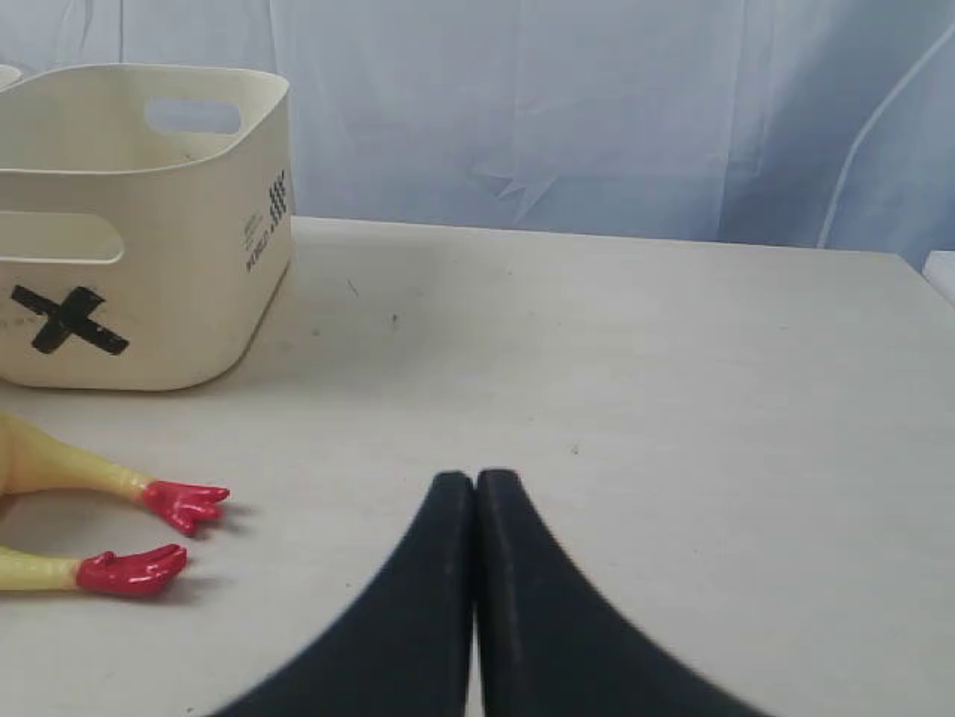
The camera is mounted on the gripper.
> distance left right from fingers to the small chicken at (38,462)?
212 millimetres to the left.
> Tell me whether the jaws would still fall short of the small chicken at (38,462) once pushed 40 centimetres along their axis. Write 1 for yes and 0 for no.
0
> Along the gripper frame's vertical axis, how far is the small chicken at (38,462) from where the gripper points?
118 millimetres down.
